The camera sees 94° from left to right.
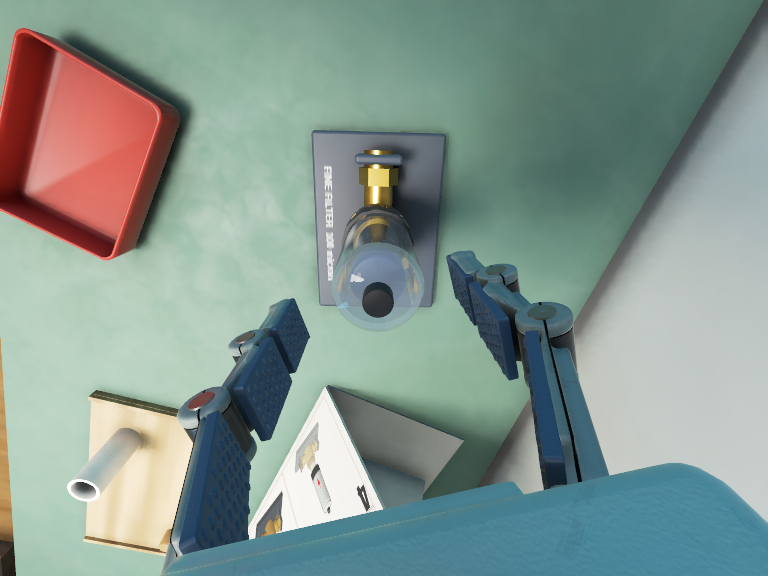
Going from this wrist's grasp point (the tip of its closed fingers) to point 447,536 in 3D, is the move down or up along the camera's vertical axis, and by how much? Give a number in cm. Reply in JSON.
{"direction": "down", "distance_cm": 1.6}

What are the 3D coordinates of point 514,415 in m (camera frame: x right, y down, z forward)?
(0.163, 0.159, 0.446)

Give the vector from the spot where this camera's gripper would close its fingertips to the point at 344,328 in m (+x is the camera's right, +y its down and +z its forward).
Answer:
(-0.040, 0.033, 0.226)

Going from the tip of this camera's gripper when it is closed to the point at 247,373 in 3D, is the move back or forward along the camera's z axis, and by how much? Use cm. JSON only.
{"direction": "back", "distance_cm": 4.5}

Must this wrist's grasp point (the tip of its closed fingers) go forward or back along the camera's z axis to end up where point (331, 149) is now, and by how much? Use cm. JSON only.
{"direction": "forward", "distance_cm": 14.8}

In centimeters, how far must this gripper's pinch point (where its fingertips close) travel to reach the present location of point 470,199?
22.0

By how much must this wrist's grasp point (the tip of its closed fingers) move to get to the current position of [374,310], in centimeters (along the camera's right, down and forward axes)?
(-0.1, 0.0, 1.0)

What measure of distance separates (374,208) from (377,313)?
0.122 metres

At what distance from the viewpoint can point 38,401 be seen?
425mm

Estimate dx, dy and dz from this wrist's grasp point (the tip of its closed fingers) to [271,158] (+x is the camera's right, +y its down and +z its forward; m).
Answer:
(-0.100, -0.131, 0.160)

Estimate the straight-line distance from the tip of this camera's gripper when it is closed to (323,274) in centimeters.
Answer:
20.2

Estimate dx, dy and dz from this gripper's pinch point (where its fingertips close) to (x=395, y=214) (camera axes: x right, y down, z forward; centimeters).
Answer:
(1.3, -6.8, 10.4)

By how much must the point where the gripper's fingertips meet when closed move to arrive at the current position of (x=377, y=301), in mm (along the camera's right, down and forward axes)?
(1, -5, 8)

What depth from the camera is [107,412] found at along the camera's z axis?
1.387 ft

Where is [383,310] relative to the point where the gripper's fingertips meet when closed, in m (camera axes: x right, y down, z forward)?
(0.004, 0.000, 0.010)

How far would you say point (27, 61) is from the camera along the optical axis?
278 mm

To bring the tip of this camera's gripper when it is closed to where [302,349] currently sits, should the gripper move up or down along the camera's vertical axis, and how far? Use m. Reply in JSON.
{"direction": "down", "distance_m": 0.019}

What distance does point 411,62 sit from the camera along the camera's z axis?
0.303 m
